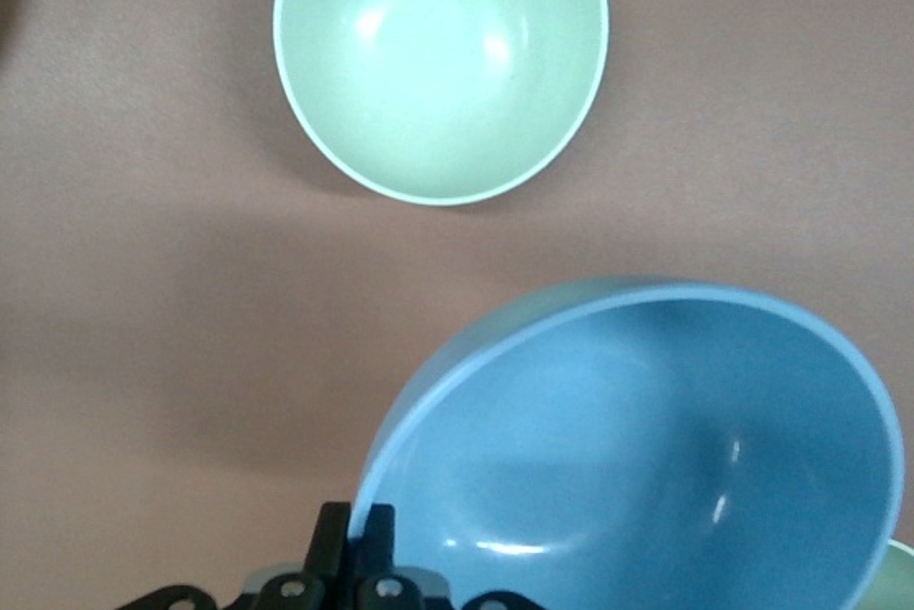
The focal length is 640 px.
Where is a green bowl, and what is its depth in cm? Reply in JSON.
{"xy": [440, 48], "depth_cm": 29.7}
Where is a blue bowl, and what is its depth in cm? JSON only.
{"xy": [658, 457], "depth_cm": 19.0}
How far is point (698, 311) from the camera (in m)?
0.160
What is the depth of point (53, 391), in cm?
33.5
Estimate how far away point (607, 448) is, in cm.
19.0
